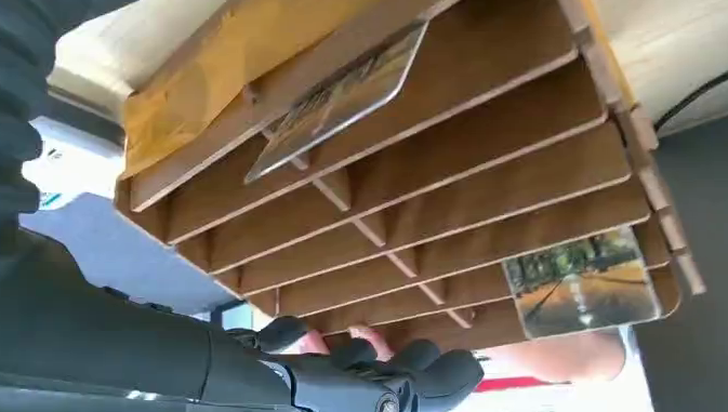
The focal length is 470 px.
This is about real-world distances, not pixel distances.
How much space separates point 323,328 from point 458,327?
79 millimetres

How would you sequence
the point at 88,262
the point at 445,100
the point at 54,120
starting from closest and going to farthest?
the point at 445,100
the point at 54,120
the point at 88,262

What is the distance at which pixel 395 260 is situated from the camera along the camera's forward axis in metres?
0.21

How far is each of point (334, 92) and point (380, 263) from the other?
0.12m

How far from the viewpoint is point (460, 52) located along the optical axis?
0.15 meters

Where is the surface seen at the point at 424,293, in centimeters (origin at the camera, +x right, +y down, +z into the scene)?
(3.1, 4.6, 24.2)

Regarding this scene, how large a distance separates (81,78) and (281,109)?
0.14 meters

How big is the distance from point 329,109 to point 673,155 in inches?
11.51

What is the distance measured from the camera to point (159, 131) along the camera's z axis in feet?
0.70

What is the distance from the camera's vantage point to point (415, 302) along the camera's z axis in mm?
245

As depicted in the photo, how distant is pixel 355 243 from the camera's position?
0.22 m

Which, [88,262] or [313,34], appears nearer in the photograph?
[313,34]

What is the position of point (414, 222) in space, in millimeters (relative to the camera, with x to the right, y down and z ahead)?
(22, 7, 201)

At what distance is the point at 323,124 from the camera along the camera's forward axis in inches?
4.77

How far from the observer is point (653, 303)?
17.8 centimetres

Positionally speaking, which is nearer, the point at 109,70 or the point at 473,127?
the point at 473,127

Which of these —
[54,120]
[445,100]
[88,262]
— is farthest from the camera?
[88,262]

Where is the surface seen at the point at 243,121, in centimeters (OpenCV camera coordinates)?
(-4.4, -3.1, 17.3)

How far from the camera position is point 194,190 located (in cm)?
22.7

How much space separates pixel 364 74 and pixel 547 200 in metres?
0.08

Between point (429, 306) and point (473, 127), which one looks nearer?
point (473, 127)

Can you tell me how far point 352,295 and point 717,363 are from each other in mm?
193

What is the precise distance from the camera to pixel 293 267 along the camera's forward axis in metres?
0.24
